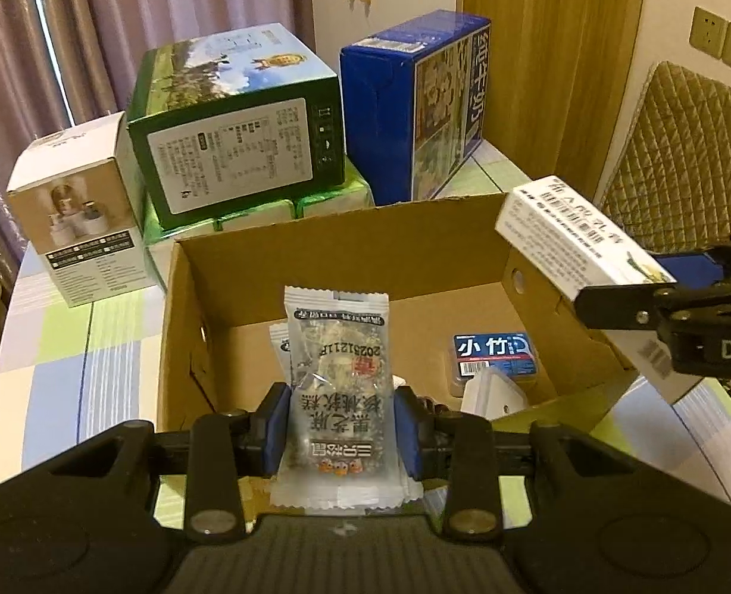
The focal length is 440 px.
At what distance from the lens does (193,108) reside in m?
0.350

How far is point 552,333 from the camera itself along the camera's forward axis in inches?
15.90

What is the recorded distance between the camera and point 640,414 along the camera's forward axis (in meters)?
0.386

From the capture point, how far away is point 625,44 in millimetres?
750

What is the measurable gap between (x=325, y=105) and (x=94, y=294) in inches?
14.13

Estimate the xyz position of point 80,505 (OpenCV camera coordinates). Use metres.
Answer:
(-0.045, 0.034, 0.055)

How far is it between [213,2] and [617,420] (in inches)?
56.19

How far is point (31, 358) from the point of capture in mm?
424

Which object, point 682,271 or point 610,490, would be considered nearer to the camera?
point 610,490

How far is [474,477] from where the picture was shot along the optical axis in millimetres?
76

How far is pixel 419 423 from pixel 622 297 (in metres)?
0.111

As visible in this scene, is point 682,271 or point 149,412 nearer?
point 682,271

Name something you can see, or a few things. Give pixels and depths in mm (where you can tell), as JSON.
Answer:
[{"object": "bench", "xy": [58, 336], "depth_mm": 448}, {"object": "small blue pack", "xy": [496, 353], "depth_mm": 405}, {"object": "open cardboard box", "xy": [357, 284]}, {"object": "clear snack packet", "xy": [339, 380]}]

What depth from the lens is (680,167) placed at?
2.382 ft

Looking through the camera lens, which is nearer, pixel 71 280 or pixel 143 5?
pixel 71 280

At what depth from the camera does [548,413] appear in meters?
0.273

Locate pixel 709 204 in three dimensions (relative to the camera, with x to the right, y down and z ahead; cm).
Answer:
(69.6, -17.9, 67.9)

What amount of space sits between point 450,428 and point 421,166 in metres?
0.477
